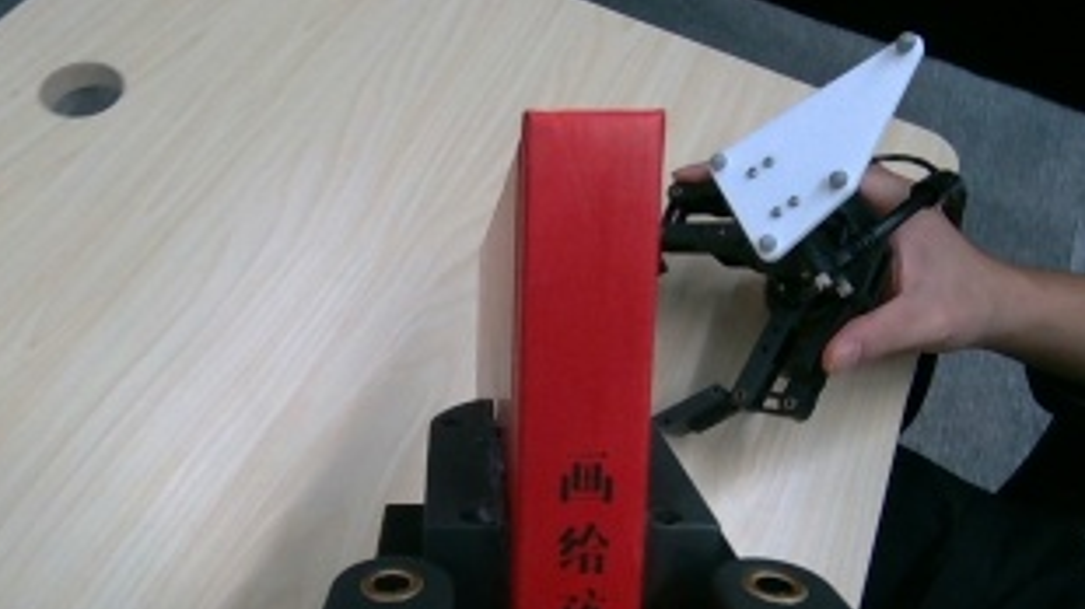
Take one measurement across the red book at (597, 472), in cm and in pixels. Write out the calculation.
Real span ≈ 1.3 cm
Endpoints: (510, 468), (646, 475)
Span in the image = sqrt((646 - 510)^2 + (475 - 468)^2) = 136 px
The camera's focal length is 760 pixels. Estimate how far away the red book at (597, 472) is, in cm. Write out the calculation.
Distance from the camera = focal length * real span / span in the image = 760 * 1.3 / 136 = 7.3 cm
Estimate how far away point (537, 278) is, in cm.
6.7
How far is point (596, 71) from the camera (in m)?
0.506
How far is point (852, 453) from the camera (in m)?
0.389
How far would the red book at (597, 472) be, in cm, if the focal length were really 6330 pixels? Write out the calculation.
Distance from the camera = focal length * real span / span in the image = 6330 * 1.3 / 136 = 60.5 cm
